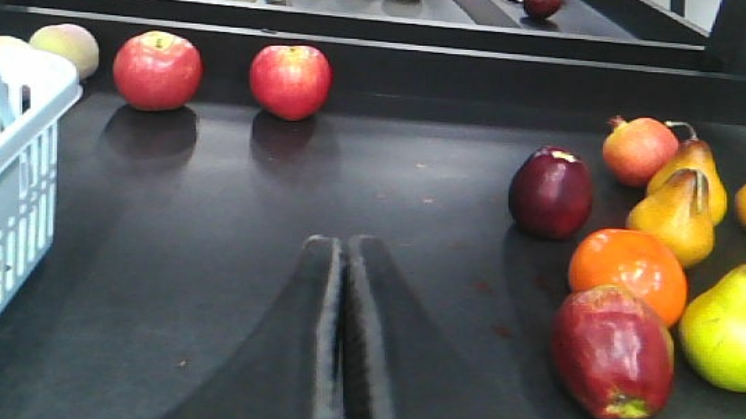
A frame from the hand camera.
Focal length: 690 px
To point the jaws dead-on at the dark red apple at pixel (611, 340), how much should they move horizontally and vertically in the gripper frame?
right: 174 millimetres, down: 223 millimetres
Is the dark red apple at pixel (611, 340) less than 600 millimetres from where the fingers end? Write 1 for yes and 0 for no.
1
